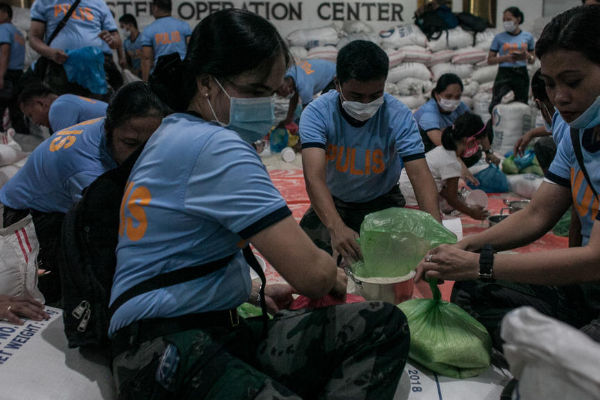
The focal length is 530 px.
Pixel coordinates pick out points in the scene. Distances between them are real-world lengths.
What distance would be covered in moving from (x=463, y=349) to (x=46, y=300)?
1.45 metres

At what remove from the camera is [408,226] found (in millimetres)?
1655

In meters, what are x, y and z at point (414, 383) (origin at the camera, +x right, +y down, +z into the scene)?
(0.28, 0.45, 1.34)

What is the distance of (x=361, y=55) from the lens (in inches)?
81.7

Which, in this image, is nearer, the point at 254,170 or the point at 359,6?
the point at 254,170

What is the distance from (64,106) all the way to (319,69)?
2.49m

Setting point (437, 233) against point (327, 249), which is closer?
point (437, 233)

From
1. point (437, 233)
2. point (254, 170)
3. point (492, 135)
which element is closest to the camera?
point (254, 170)

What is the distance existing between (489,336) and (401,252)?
363mm

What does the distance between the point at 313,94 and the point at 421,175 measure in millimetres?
2829

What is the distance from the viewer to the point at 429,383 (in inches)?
53.0

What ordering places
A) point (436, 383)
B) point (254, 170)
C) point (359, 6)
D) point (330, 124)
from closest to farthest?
point (254, 170)
point (436, 383)
point (330, 124)
point (359, 6)

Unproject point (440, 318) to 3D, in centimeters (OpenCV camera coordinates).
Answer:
(37, 32, 143)

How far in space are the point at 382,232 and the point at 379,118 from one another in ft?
2.51

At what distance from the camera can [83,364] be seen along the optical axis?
1.29 metres

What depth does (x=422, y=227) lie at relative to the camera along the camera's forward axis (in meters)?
1.64

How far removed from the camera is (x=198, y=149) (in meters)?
1.06

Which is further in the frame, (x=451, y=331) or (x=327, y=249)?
(x=327, y=249)

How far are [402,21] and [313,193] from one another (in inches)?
285

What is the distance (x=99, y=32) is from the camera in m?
4.06

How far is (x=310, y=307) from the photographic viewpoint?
1.58 meters

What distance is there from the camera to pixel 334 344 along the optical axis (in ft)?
4.06

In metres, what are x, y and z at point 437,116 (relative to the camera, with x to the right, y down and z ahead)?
(1.10, -0.67, 4.25)
